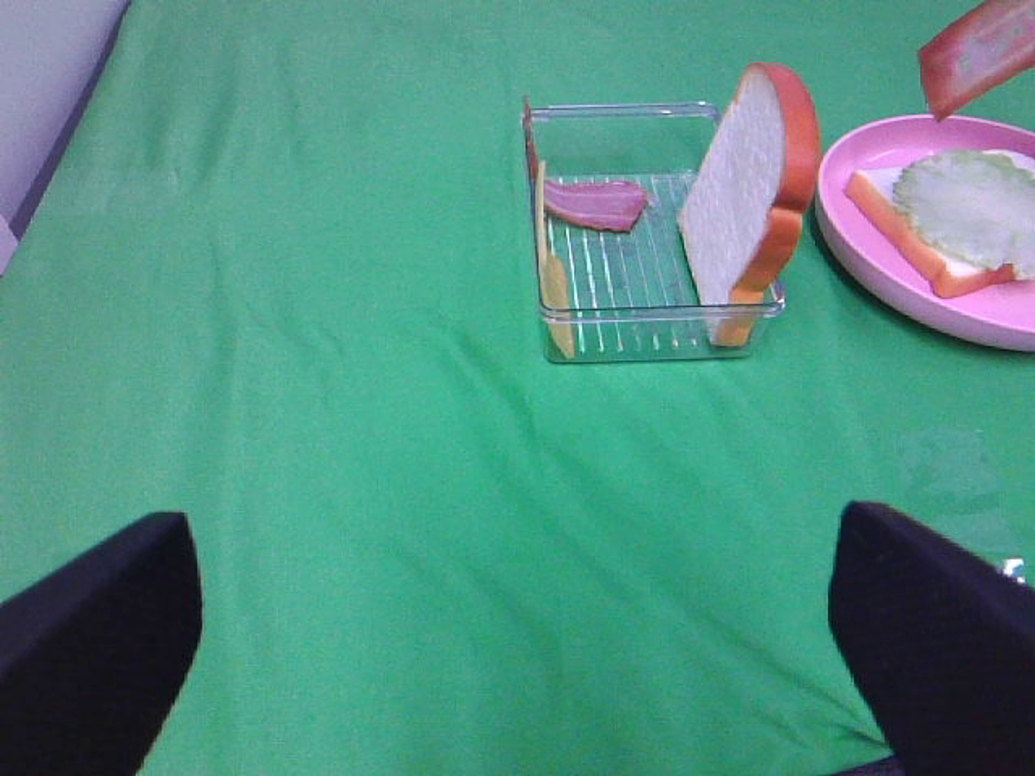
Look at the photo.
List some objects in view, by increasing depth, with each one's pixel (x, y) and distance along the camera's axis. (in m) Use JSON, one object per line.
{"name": "reddish-brown flat object", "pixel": [992, 42], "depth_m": 0.431}
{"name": "pink plate", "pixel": [996, 316], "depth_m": 0.480}
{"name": "sandwich", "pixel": [964, 220], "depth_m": 0.495}
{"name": "pink object", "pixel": [612, 206], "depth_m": 0.544}

